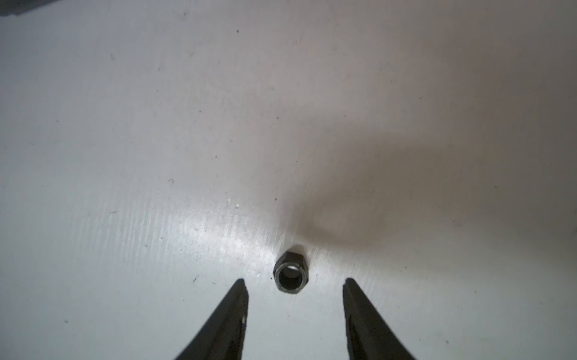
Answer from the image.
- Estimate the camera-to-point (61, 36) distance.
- 5.1 inches
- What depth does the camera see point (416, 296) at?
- 5.4 inches
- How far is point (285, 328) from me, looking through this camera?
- 5.6 inches
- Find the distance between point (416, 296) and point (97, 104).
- 9.7 inches
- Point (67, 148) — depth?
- 5.3 inches
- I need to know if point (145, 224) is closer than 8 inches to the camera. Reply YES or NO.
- YES
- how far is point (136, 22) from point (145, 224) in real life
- 4.8 inches
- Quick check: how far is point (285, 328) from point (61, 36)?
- 9.2 inches
